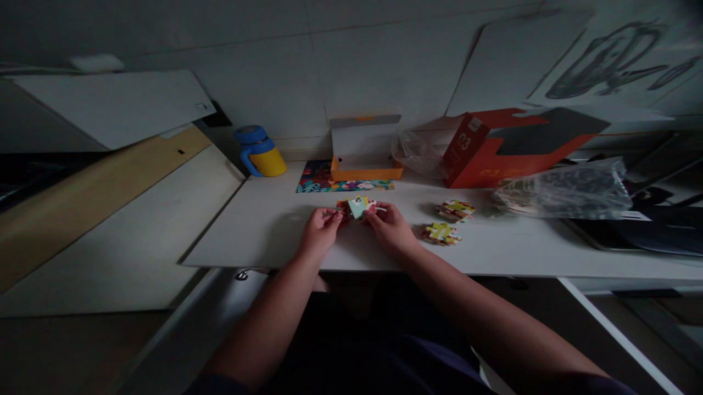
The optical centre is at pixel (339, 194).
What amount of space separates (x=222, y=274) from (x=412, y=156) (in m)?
0.652

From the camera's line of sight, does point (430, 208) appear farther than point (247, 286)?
No

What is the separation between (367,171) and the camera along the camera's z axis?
549 millimetres

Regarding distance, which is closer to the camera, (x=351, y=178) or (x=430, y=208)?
(x=430, y=208)

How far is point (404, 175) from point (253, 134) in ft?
1.593

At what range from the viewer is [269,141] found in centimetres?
53.4

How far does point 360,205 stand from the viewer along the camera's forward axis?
0.376m

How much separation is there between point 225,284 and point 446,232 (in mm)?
609

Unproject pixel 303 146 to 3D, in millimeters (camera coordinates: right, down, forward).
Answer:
(-140, -247, 652)

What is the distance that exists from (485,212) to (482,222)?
37 millimetres

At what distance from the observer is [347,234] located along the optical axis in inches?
16.04

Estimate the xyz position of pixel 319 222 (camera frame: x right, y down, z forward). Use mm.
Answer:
(-46, 79, 370)

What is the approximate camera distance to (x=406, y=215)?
0.437m

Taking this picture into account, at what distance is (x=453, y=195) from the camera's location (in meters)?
0.477

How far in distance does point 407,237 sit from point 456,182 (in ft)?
0.988

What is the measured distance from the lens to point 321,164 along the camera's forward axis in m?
0.648

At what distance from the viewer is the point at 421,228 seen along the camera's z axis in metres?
0.402

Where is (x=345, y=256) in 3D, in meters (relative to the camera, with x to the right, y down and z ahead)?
(0.011, 0.179, 0.375)

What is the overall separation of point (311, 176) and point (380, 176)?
0.240 m

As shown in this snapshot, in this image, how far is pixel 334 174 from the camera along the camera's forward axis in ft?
1.861
